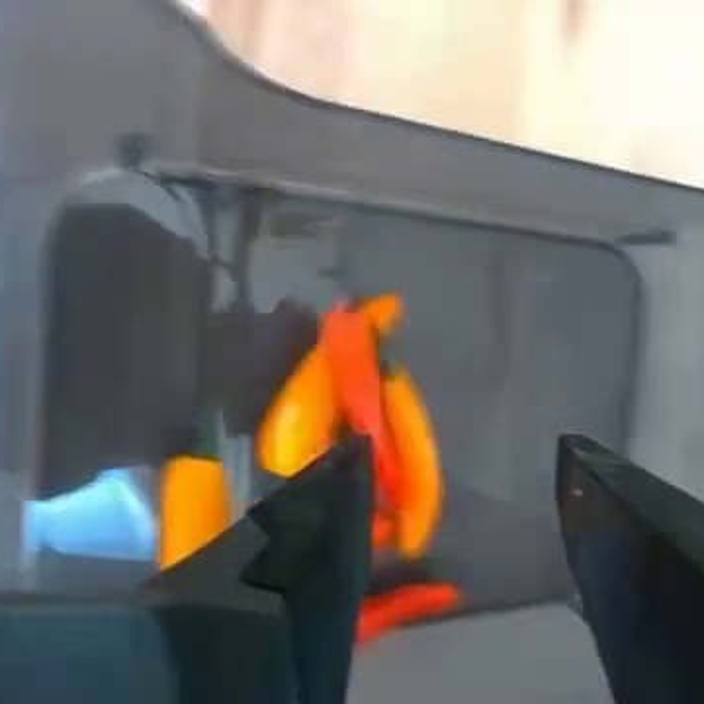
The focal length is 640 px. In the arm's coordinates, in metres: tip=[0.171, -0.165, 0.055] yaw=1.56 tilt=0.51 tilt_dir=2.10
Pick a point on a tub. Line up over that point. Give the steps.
Tub: at (20, 178)
Going straight down, the gripper lands at: (375, 422)
Gap right in the picture: about -0.072 m
Gap up in the picture: about 0.054 m
Picture right, in the arm's axes = (cos(yaw), sin(yaw)) = (cos(1.56), sin(1.56)) = (0.011, 1.000)
Picture up, in the arm's axes = (-sin(yaw), cos(yaw)) = (-1.000, 0.011)
Move = gap right * picture right + gap up * picture up = -0.072 * (0.011, 1.000) + 0.054 * (-1.000, 0.011) = (-0.055, -0.071) m
Goal = tip + move = (0.171, -0.165) + (-0.055, -0.071) = (0.116, -0.236) m
Distance to move = sqrt((-0.055)^2 + (-0.071)^2) = 0.090 m
Lined up to begin with (within 0.02 m)? 0.090 >= 0.02, so no
